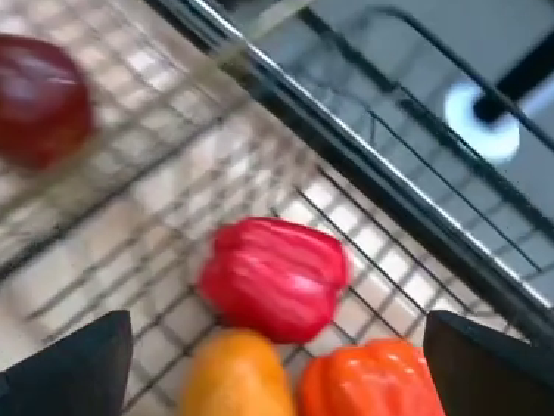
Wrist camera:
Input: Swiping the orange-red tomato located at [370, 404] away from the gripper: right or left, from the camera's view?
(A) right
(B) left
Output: A
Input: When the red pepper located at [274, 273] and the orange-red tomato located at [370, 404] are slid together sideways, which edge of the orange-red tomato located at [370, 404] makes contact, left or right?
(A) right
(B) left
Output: B
